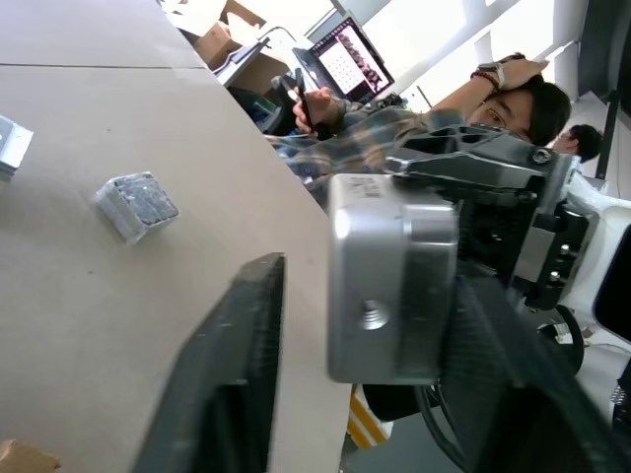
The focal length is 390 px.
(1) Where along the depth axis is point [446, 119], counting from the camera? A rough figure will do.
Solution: 92 centimeters
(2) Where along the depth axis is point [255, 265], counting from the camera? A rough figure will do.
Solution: 9 centimeters
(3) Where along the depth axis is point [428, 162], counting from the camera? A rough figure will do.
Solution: 11 centimeters
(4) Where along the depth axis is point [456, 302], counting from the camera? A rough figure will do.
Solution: 8 centimeters
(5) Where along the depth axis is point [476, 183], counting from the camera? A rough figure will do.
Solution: 11 centimeters
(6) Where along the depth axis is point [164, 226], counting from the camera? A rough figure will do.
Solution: 29 centimeters
